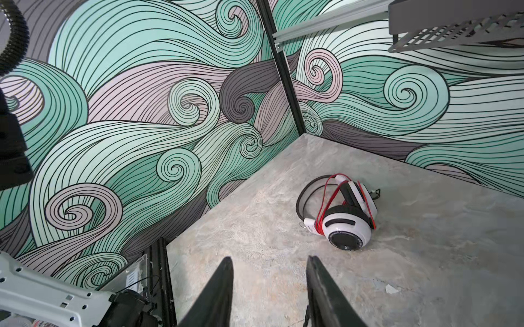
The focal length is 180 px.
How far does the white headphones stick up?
Roughly 9.9 centimetres.

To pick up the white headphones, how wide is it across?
Roughly 14.3 centimetres.

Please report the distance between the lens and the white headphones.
Roughly 36.9 centimetres.

